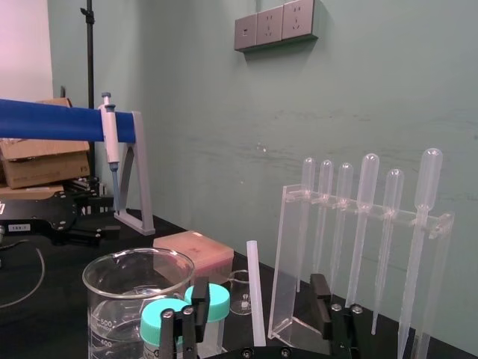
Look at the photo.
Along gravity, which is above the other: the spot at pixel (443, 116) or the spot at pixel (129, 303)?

The spot at pixel (443, 116).

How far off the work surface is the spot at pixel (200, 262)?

~0.047 meters.

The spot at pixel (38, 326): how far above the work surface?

~0.000 meters.

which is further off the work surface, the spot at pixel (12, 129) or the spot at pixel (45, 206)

The spot at pixel (12, 129).

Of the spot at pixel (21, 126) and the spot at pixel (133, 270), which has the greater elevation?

The spot at pixel (21, 126).

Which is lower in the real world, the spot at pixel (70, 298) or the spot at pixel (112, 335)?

The spot at pixel (70, 298).

